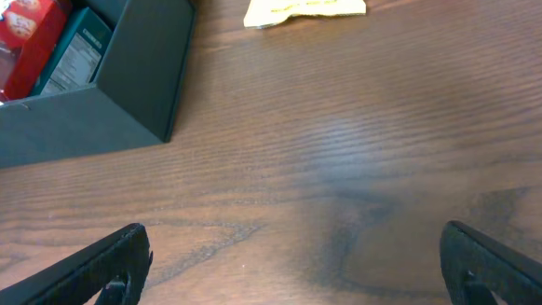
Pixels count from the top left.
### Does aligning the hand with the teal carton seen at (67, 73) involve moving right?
no

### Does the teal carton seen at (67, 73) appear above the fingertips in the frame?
yes

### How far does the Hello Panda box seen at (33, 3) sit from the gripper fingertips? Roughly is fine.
~34 cm

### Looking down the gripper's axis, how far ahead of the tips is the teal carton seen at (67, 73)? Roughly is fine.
~22 cm

